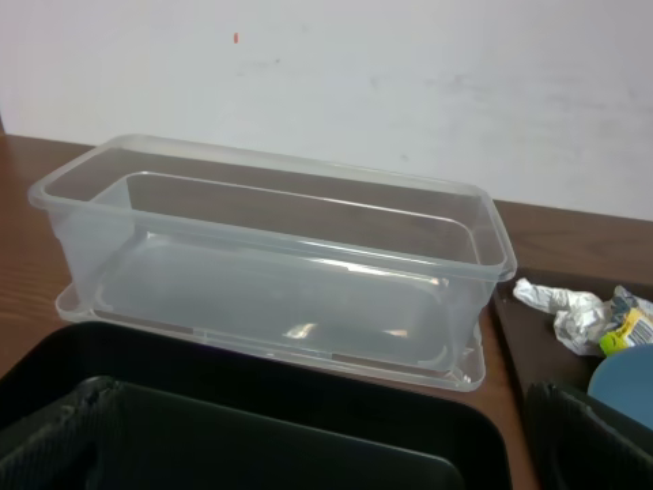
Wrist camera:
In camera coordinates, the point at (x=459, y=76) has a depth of 545 mm.
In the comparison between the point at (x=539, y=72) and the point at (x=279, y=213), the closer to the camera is the point at (x=279, y=213).
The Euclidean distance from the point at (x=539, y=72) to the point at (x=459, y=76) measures 95 mm.
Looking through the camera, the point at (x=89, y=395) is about 84 mm away.
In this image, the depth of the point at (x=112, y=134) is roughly 644 mm.
